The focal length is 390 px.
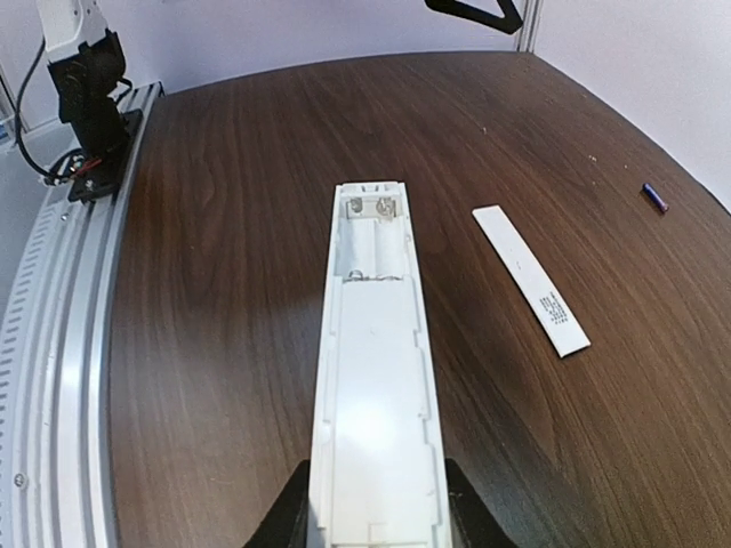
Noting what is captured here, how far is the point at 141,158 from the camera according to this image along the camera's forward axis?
399 millimetres

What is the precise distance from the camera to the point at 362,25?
0.564 meters

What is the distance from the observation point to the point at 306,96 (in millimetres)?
479

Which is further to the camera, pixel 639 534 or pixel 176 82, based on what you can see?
pixel 176 82

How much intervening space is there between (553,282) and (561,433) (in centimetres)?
12.3

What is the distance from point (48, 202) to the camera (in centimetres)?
35.0

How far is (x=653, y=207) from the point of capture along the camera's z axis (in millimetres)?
357

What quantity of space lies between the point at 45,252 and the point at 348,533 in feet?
1.350

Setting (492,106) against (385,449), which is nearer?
(385,449)

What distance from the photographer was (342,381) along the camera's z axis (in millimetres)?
90

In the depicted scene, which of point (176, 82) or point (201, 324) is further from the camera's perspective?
point (176, 82)

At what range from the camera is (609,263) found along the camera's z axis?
30.1 centimetres

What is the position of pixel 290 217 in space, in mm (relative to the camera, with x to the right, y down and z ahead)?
(-70, -47, 329)

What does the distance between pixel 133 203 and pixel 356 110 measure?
0.284 meters

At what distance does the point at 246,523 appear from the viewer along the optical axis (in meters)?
0.178

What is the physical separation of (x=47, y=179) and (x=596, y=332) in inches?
24.46

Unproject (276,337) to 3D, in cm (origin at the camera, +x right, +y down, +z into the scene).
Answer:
(-6.4, 4.5, 25.5)
